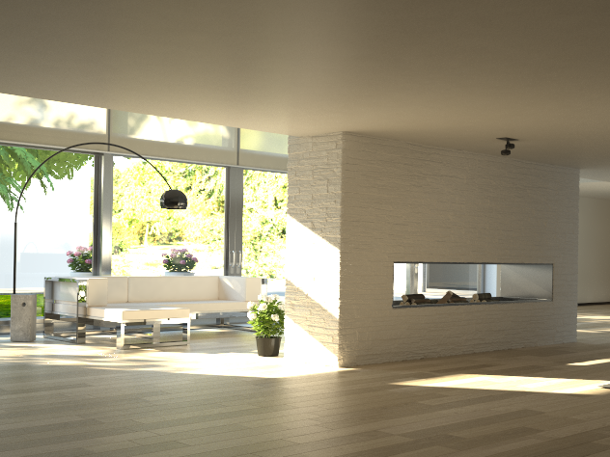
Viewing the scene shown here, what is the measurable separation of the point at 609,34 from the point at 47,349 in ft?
19.7

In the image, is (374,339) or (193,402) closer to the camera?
(193,402)

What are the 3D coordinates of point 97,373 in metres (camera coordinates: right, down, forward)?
(-1.57, 1.10, 6.52)

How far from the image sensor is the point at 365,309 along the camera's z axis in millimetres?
7235

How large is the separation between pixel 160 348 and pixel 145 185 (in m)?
2.88

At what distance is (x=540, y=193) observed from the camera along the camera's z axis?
901cm

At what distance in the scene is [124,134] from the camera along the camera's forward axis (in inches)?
405

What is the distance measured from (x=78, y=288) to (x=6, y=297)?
1353 mm

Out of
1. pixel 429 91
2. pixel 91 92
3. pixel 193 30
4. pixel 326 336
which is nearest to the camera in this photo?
pixel 193 30

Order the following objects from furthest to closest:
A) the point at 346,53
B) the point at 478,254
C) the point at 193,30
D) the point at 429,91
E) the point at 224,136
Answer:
the point at 224,136 → the point at 478,254 → the point at 429,91 → the point at 346,53 → the point at 193,30

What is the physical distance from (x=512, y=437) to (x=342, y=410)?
3.68 feet

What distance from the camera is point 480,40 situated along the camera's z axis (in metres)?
4.02

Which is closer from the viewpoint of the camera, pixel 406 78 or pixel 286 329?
pixel 406 78

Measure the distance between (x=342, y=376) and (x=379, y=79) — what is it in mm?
2528

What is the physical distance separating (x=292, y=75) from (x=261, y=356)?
348 cm

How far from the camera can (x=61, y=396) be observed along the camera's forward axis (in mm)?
5465

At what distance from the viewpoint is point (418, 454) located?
396 centimetres

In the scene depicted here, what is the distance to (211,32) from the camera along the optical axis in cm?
402

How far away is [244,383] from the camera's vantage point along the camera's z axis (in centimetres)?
612

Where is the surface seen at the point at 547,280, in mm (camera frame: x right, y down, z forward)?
(2652, 563, 9227)

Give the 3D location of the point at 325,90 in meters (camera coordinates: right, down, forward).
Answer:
(0.13, -0.86, 5.34)

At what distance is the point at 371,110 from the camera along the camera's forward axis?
603 cm

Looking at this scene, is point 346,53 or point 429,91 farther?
point 429,91
